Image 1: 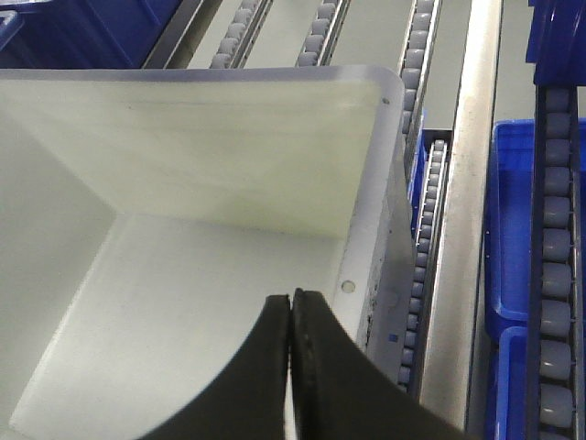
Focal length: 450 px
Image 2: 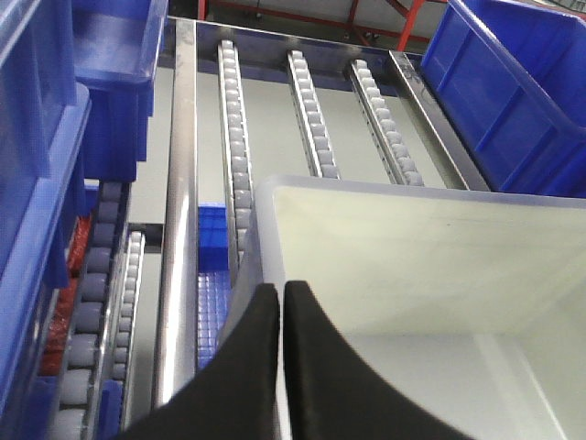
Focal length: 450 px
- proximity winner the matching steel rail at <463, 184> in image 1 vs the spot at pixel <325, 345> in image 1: spot at pixel <325, 345> in image 1
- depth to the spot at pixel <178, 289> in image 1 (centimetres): 48
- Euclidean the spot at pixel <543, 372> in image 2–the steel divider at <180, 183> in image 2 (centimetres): 49
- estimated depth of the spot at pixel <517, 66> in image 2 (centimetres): 76
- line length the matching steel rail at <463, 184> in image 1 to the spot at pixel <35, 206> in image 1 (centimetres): 43
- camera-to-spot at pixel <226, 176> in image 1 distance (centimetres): 43
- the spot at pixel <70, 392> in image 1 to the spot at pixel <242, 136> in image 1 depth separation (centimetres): 9
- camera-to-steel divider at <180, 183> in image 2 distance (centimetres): 60
